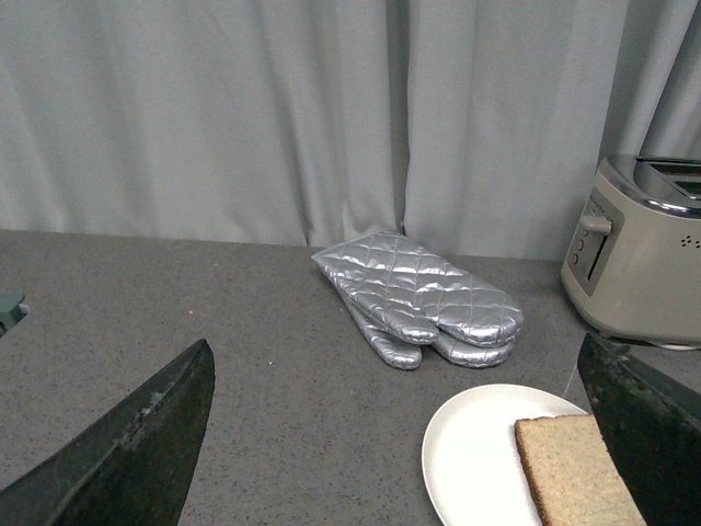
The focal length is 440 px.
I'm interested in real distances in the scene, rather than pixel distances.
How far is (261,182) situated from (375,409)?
37.9 cm

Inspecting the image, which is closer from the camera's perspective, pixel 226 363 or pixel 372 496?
pixel 372 496

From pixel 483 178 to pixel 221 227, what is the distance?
1.352ft

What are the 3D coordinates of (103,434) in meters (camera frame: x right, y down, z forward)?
(-0.039, 0.026, 0.068)

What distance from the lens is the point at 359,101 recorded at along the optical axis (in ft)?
1.865

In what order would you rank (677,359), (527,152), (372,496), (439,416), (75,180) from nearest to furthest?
(372,496) < (439,416) < (677,359) < (527,152) < (75,180)

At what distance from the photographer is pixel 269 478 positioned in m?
0.375

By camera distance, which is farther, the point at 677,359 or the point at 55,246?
the point at 55,246

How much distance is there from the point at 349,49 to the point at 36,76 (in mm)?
428

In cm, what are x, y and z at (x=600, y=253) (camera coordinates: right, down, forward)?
(29.6, -1.9, 51.2)

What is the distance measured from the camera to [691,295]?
1.563ft

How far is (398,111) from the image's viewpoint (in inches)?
23.25

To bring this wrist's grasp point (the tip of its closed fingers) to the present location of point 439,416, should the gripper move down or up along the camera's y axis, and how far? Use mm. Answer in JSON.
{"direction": "down", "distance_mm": 123}

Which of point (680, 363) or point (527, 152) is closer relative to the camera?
point (680, 363)

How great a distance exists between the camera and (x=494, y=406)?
17.58 inches

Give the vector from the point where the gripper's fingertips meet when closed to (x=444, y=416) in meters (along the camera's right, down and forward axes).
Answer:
(0.081, 0.124, 0.321)

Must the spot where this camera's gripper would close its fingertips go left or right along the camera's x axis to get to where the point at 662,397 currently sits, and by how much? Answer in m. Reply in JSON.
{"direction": "right", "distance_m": 0.044}

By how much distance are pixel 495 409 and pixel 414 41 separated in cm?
43.0

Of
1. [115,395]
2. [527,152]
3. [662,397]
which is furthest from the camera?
[527,152]

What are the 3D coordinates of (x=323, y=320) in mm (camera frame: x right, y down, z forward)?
(-34, 65, 557)

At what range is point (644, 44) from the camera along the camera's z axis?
20.81 inches

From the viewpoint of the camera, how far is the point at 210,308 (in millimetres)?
569

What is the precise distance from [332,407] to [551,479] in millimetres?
206

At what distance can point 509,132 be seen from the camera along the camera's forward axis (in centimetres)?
58.9

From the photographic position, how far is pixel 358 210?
668 mm

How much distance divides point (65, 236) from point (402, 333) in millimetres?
595

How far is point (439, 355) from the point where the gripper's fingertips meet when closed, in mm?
431
